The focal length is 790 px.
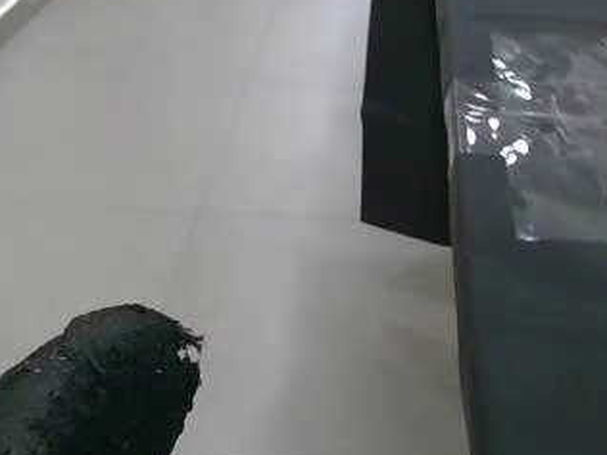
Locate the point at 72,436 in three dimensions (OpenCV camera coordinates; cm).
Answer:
(-2.1, 1.9, 7.1)

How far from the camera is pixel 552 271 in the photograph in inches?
8.68

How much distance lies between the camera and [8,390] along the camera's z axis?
75 mm

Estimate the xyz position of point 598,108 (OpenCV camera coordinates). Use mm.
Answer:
(114, -46, 297)

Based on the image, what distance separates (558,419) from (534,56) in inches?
7.97

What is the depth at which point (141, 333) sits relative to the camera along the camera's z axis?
0.09 metres

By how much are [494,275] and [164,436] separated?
144 mm

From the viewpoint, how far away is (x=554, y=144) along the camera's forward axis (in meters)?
0.28

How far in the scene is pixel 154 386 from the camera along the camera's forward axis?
91mm

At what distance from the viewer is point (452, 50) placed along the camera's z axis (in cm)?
34.3

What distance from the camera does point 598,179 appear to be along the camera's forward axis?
25.8 centimetres

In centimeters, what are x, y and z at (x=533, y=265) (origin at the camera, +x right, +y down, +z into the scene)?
(6.7, 1.1, 22.3)

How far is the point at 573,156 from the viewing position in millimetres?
270

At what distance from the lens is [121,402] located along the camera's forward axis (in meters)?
0.08

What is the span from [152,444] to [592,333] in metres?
0.14
